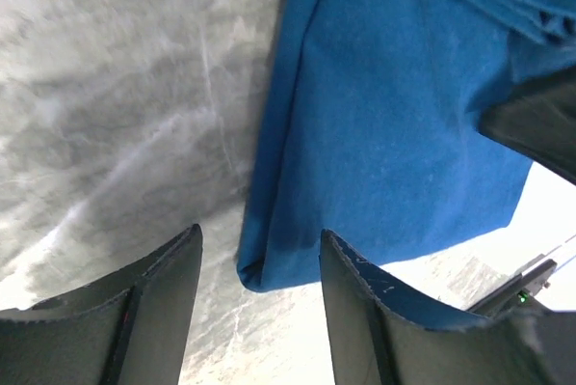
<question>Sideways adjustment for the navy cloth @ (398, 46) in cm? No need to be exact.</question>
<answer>right 5 centimetres</answer>
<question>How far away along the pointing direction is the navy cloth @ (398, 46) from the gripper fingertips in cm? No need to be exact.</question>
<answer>~4 centimetres</answer>
